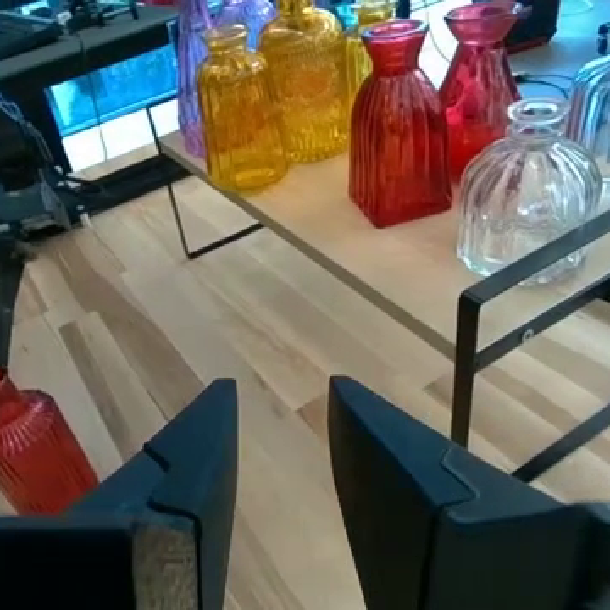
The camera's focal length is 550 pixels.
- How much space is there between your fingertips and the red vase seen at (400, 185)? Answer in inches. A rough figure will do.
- About 10in
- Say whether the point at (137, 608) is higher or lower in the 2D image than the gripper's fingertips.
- Lower
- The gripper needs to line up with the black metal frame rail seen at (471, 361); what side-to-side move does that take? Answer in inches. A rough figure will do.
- 4in to the right
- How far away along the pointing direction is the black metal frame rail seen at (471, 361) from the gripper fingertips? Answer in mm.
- About 132mm
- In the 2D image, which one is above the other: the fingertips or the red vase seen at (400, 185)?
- The red vase seen at (400, 185)
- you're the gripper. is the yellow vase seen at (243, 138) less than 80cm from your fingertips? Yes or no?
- Yes
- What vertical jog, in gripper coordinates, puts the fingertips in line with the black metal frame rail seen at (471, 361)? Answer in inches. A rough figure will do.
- 2in down
